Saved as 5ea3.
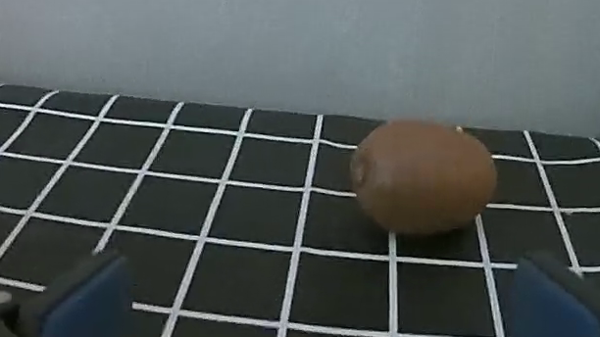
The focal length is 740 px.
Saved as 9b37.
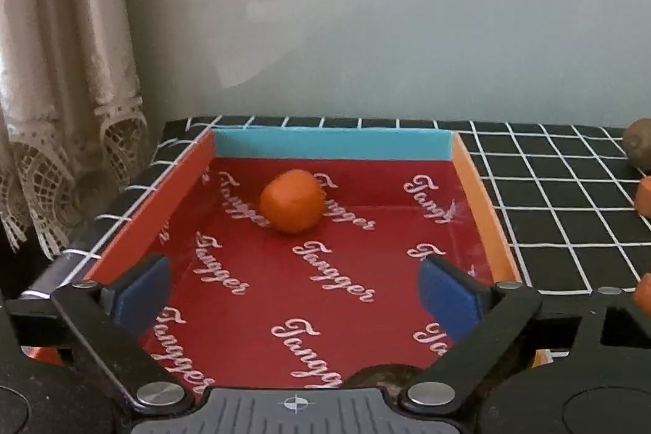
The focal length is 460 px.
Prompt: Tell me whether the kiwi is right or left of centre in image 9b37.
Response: right

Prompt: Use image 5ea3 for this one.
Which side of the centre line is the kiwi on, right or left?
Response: right

